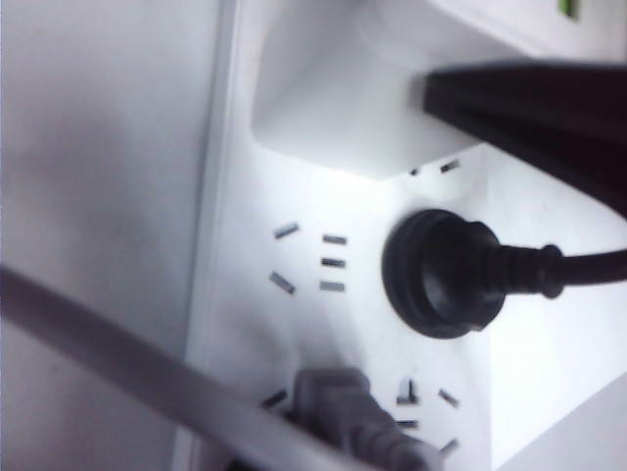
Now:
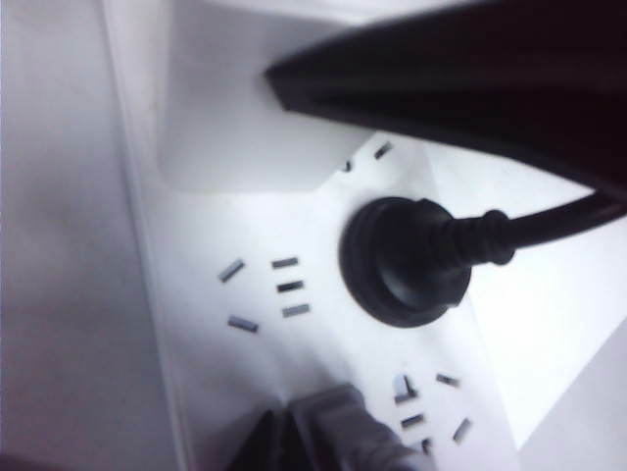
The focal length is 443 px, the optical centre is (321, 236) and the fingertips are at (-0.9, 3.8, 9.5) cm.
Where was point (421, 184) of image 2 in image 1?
[476, 208]
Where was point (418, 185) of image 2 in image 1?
[473, 208]
